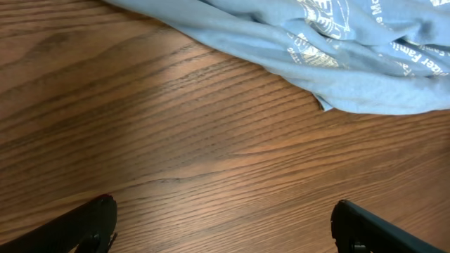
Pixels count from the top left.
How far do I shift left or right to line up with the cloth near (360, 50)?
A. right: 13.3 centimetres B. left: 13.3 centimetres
A

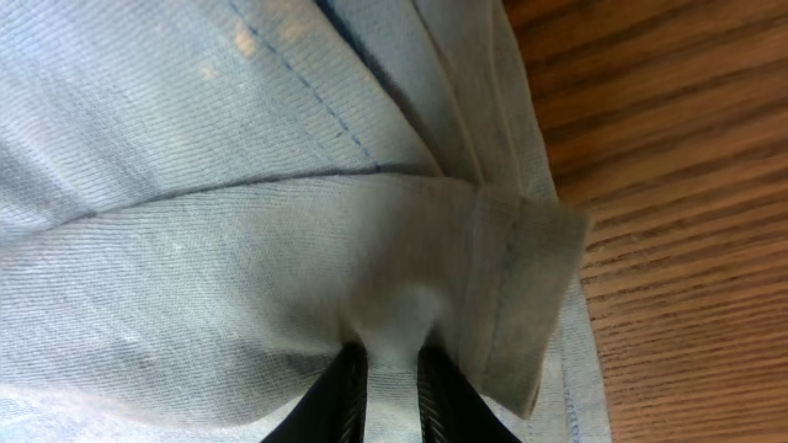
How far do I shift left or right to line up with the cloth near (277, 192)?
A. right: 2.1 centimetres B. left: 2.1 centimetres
B

